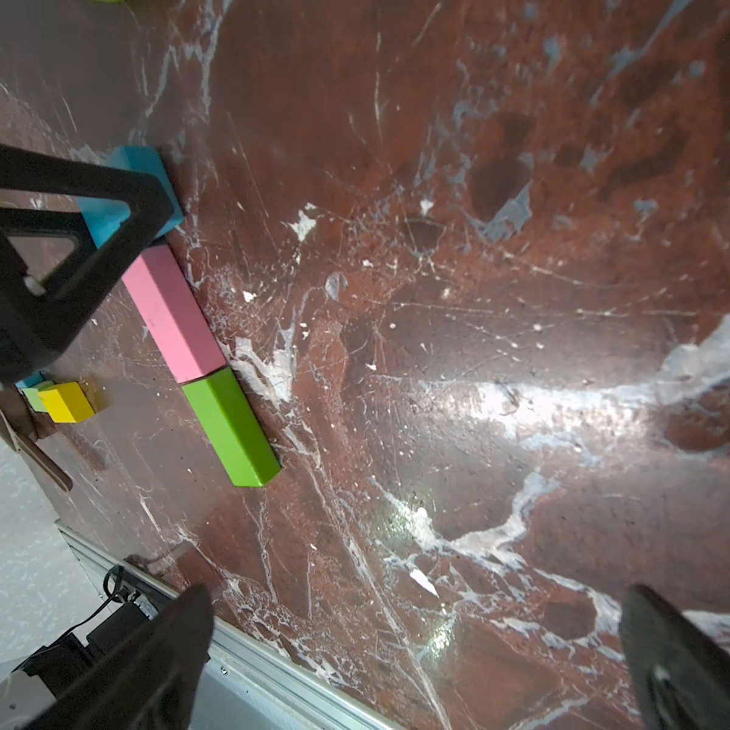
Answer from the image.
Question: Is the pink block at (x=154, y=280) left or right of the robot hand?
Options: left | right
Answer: left

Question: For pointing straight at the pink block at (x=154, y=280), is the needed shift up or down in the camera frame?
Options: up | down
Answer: up

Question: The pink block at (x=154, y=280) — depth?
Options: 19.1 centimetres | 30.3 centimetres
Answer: 19.1 centimetres

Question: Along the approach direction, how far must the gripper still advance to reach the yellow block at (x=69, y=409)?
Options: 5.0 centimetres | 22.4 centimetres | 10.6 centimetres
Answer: 22.4 centimetres

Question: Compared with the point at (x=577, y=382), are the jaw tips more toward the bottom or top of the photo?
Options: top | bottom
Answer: bottom

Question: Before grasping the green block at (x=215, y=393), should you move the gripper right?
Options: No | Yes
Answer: No

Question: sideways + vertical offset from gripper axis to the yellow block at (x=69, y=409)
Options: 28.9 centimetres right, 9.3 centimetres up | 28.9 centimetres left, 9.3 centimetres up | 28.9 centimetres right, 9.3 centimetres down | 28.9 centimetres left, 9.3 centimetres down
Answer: 28.9 centimetres left, 9.3 centimetres down

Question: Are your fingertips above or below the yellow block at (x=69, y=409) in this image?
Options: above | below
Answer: below

